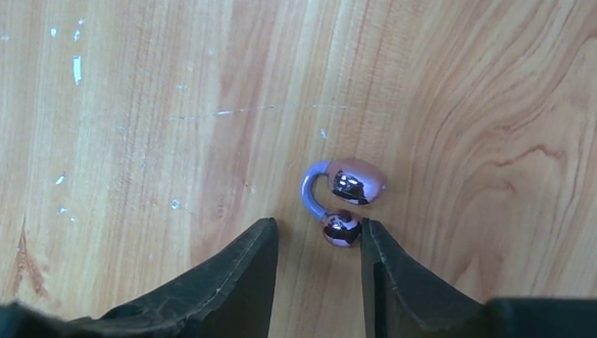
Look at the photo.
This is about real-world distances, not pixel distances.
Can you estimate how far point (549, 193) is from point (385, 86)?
Measured in 3D, the distance from point (385, 86) to point (549, 193) is 67 mm.
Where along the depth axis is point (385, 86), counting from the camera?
Point (385, 86) sits 142 mm from the camera.
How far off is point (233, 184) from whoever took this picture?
The image puts point (233, 184) at a depth of 152 mm.
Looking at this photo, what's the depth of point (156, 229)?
Relative to the camera, point (156, 229) sits at a depth of 157 mm.
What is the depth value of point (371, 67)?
The camera sees point (371, 67) at a depth of 141 mm.
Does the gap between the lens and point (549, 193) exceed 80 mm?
Yes
